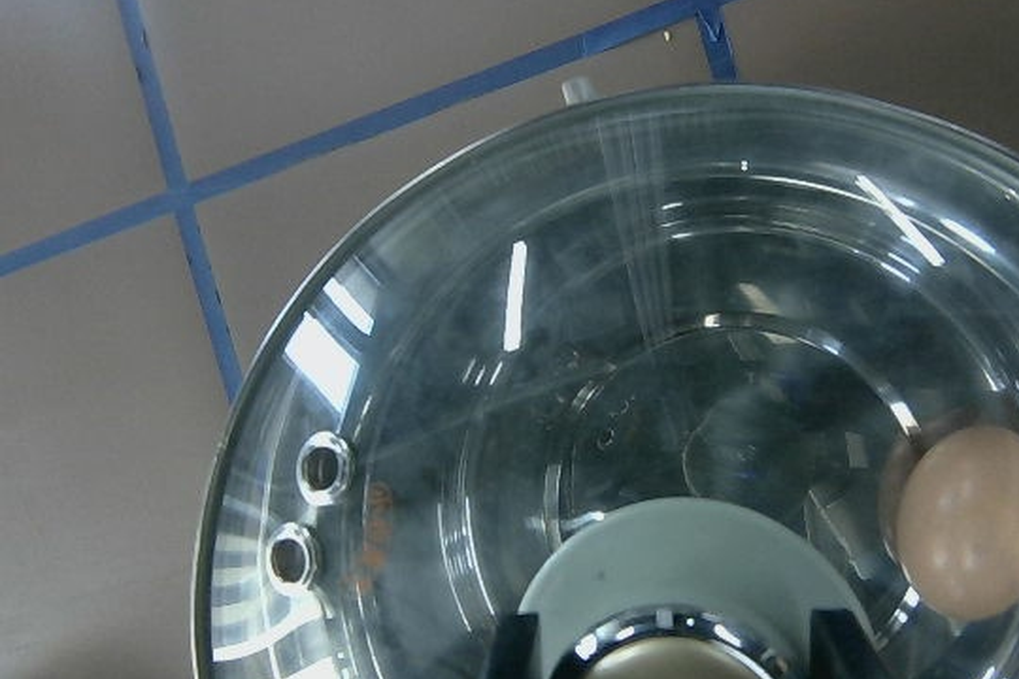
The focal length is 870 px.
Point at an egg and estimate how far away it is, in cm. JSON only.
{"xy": [974, 523], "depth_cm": 25.1}
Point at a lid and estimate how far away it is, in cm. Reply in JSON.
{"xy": [672, 255], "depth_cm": 26.1}
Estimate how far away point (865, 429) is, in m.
0.29
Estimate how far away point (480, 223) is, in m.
0.24
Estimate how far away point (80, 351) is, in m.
0.40
